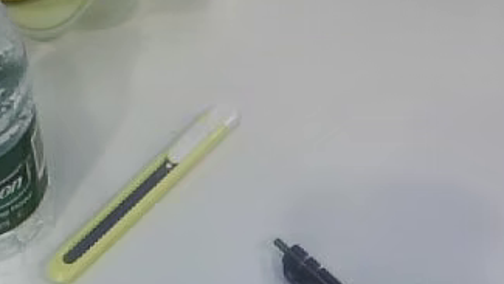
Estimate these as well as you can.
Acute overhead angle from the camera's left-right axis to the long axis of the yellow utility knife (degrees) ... 53 deg
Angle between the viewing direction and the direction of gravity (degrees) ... 36 deg
